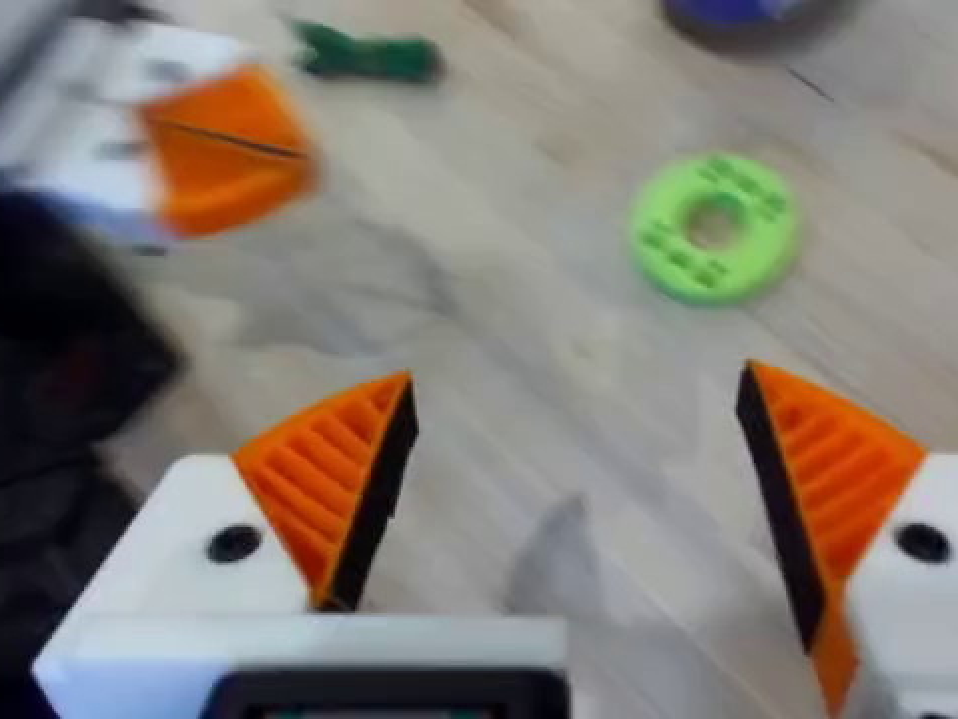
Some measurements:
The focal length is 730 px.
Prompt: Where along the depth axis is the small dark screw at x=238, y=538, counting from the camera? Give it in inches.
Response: 5.9 in, roughly.

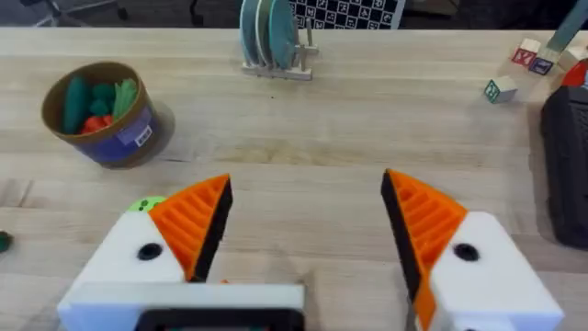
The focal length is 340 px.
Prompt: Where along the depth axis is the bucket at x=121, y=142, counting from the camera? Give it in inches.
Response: 18.4 in, roughly.

